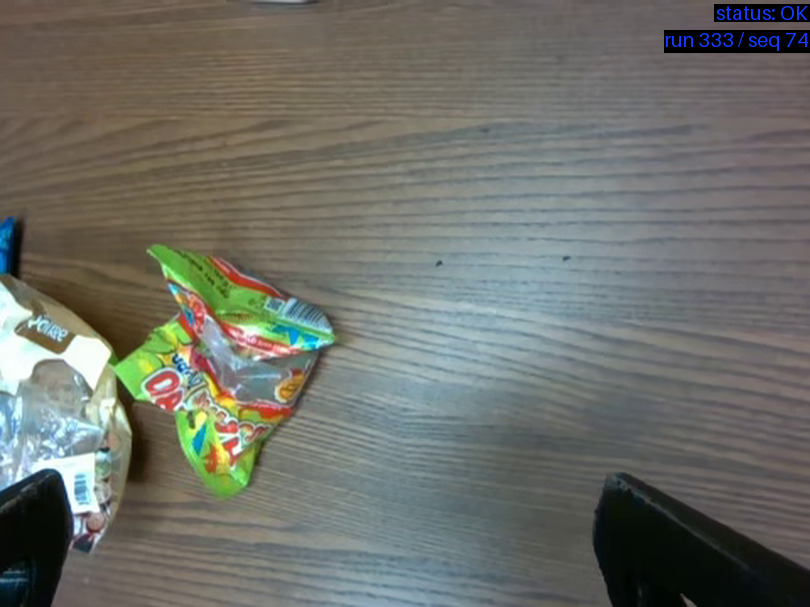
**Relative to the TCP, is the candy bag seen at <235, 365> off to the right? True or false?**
False.

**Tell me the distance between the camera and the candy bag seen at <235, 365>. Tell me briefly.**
Looks like 34.3 centimeters.

